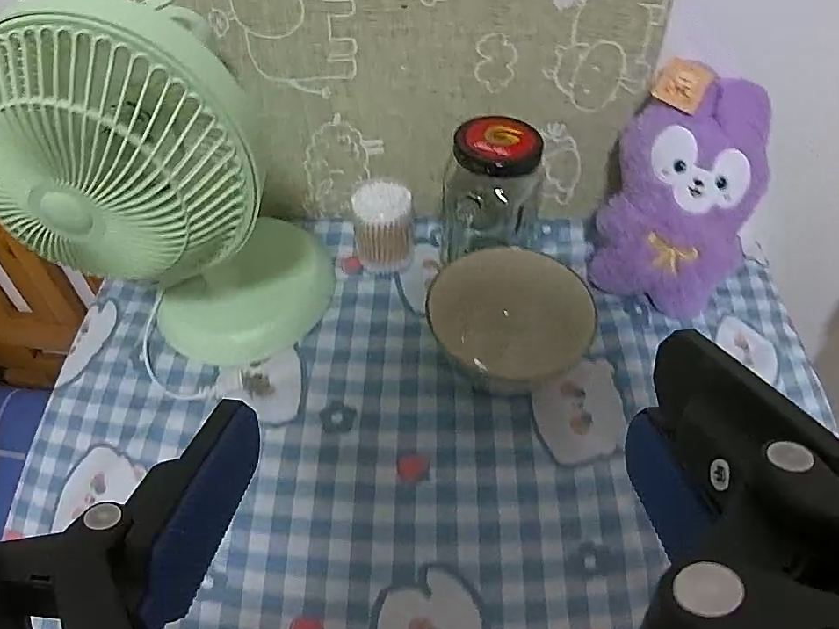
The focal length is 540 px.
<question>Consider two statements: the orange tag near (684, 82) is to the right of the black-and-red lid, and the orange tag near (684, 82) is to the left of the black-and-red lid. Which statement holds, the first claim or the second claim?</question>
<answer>the first claim</answer>
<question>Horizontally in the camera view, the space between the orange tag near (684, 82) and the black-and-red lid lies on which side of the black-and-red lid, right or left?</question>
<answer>right</answer>
